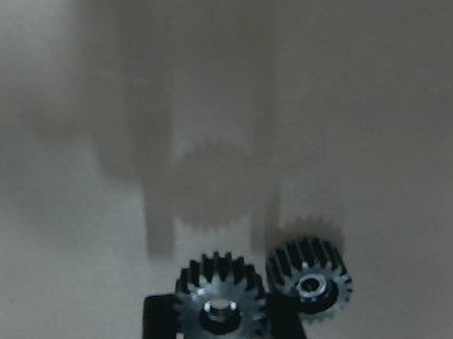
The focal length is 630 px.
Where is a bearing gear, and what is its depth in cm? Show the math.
Pixel: (221, 289)
Endpoints: (175, 303), (263, 303)
Span in pixels = 263 − 175 = 88 px
Real span ≈ 2.1 cm
Distance = focal length × real span ÷ span in pixels = 630 × 2.1 ÷ 88 = 15.0 cm
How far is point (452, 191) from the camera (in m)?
0.169
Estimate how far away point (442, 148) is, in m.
0.164
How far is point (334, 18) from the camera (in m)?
0.148
